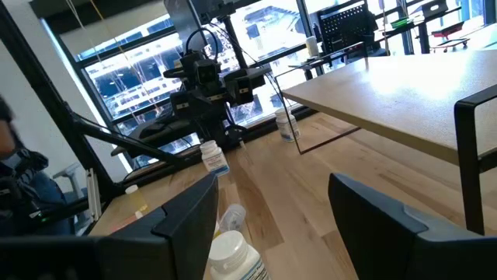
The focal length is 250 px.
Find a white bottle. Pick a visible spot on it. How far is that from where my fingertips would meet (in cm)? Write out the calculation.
Where the fingertips would meet: at (277, 183), depth ≈ 10.9 cm
White bottle: at (213, 155), depth ≈ 59.9 cm
Ahead = object depth - fingertip depth = 59.9 - 10.9 = 49.0 cm
Right of the fingertips ≈ -10.6 cm
Down from the fingertips ≈ 1.8 cm
Distance = √(ahead² + right² + down²) = √(49.0² + (-10.6)² + 1.8²) = 50.2 cm
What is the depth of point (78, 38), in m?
2.408
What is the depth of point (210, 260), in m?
0.239
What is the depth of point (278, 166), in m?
0.548
